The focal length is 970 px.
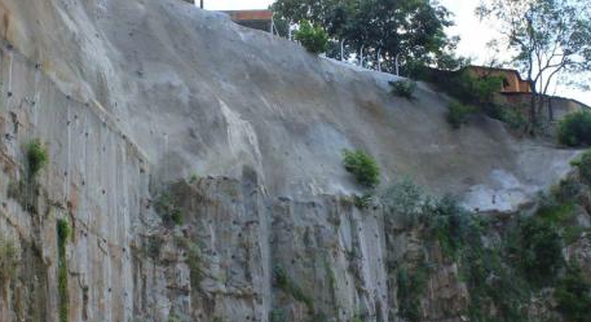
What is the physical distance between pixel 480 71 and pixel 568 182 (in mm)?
12886

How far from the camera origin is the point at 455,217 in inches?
1780

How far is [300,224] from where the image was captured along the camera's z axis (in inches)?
1487

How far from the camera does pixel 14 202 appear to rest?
22100 millimetres

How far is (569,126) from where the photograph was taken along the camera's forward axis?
5448 centimetres

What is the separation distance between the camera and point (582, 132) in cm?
5428

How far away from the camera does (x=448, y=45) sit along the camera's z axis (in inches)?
2267

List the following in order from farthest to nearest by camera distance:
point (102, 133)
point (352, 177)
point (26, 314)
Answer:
point (352, 177) > point (102, 133) > point (26, 314)

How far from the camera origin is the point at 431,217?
146 feet

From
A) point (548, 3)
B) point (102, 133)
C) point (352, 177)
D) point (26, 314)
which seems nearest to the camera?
point (26, 314)

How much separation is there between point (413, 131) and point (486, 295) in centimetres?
1075

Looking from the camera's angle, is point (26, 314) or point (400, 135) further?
point (400, 135)

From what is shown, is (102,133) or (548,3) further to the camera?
(548,3)

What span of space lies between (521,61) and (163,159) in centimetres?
2938

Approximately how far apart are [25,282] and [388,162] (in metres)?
28.4

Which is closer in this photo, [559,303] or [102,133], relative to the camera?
[102,133]

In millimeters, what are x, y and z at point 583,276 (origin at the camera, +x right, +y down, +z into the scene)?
(13213, 5272, 44888)

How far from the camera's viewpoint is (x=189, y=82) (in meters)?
39.1

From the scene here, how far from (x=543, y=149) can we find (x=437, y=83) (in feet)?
23.0

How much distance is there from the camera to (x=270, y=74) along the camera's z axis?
4646 centimetres

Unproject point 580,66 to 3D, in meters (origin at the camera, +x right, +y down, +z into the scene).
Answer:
(16.49, -5.48, 56.58)

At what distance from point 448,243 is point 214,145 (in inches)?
539

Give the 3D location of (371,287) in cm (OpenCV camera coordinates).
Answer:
(314, 522, 4013)
